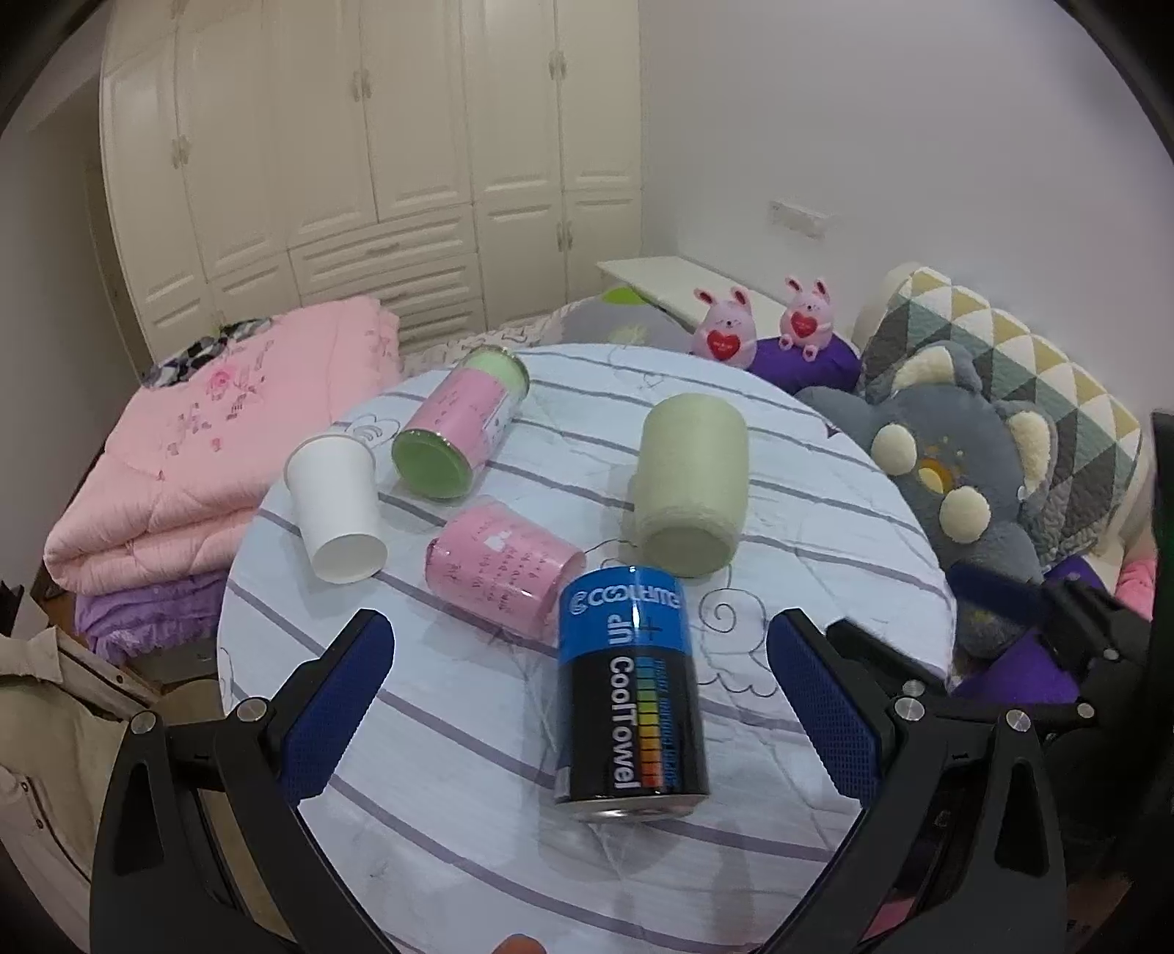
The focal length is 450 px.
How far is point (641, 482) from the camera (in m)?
0.272
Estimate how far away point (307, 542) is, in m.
0.246
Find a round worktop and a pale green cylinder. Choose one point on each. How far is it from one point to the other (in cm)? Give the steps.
Round worktop: at (470, 808), depth: about 17.0 cm
Pale green cylinder: at (690, 489), depth: about 24.7 cm
Offset across the image: about 18.8 cm
Depth offset = 24.7 - 17.0 = 7.7 cm
Straight-line distance = sqrt(offset across the image^2 + depth offset^2) = sqrt(18.8^2 + 7.7^2) = 20.3 cm
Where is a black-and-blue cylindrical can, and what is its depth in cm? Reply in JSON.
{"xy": [632, 698], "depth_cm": 15.9}
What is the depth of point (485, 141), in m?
1.403
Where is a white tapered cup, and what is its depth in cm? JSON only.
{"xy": [334, 507], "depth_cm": 25.2}
